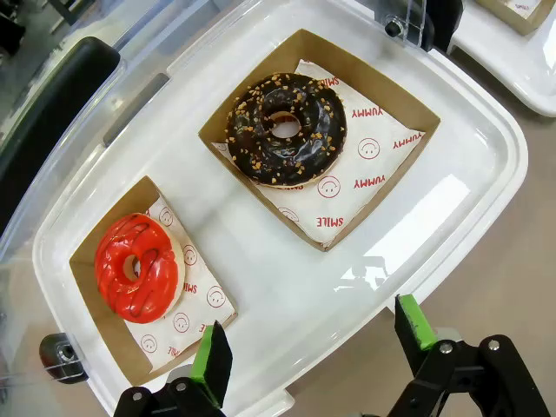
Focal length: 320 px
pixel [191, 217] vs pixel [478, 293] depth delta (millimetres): 55
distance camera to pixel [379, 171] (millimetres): 237
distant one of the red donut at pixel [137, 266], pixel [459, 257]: red donut at pixel [137, 266]
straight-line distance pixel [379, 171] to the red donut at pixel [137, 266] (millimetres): 216
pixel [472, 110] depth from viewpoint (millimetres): 211
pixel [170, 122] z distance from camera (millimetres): 289
